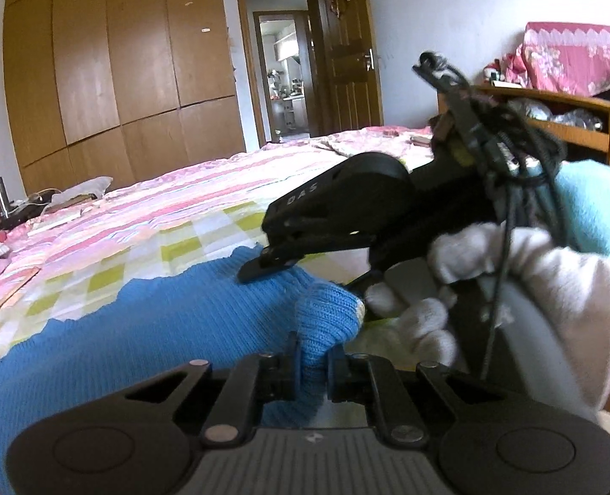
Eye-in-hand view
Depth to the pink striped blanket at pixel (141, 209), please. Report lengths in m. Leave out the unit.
0.673

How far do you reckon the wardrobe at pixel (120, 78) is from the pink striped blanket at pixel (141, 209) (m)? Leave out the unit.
1.617

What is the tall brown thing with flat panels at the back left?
A wooden wardrobe

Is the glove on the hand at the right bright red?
No, the glove is a whitish grey.

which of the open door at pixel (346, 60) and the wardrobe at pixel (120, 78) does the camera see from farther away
open door

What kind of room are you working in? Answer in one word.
Bedroom

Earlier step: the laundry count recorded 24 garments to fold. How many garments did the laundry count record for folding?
24 garments

